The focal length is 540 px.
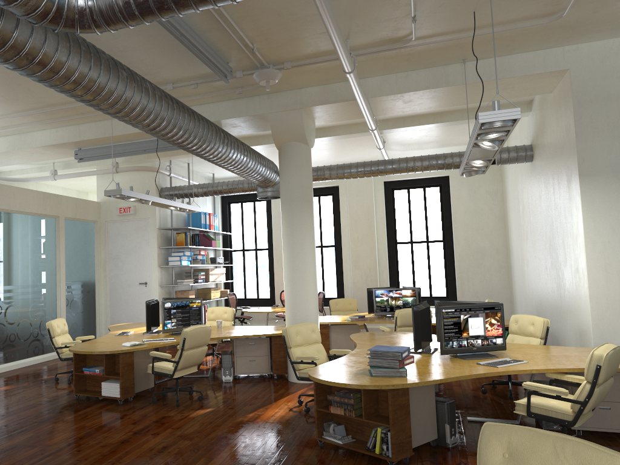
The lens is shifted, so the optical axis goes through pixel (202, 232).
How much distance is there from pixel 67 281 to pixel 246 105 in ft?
19.5

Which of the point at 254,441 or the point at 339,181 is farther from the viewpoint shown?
the point at 339,181

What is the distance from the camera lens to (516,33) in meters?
6.38

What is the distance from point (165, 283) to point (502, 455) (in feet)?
35.0

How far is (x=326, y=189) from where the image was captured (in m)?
14.9

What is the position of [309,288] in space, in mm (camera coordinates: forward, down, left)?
(8239, 859, -1641)

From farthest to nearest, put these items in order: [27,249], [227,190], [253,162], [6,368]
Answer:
[227,190] > [27,249] > [6,368] > [253,162]

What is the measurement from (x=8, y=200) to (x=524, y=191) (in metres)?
9.93

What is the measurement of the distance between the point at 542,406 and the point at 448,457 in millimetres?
906

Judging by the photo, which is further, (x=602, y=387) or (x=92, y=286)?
(x=92, y=286)

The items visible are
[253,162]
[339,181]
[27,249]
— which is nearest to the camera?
[253,162]

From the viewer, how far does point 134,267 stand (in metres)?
12.8

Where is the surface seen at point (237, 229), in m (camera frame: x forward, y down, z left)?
(21.44, -0.11, -1.37)

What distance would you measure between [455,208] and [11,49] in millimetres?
12364

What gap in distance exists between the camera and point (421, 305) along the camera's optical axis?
622cm

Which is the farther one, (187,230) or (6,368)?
(187,230)

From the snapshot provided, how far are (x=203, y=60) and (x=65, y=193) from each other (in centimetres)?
1125

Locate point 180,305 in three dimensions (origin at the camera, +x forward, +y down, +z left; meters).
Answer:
(8.66, 1.18, 0.36)

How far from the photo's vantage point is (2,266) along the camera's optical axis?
10133 millimetres

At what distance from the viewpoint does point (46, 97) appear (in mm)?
8107

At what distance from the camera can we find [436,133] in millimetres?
11192

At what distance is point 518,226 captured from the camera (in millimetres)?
11224

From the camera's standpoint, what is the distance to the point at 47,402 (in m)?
7.44
